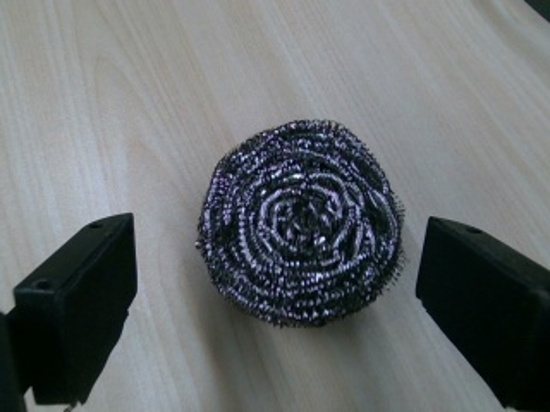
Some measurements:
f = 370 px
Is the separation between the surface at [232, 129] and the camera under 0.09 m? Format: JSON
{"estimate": false}
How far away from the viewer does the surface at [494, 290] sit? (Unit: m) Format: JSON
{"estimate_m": 0.075}
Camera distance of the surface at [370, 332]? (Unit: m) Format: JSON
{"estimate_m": 0.131}
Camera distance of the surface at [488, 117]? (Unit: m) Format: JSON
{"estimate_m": 0.150}
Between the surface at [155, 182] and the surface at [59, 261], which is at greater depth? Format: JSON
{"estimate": "surface at [155, 182]"}
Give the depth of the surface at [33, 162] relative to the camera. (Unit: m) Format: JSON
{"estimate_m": 0.140}
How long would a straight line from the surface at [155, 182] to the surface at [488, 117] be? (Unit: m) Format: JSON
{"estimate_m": 0.130}
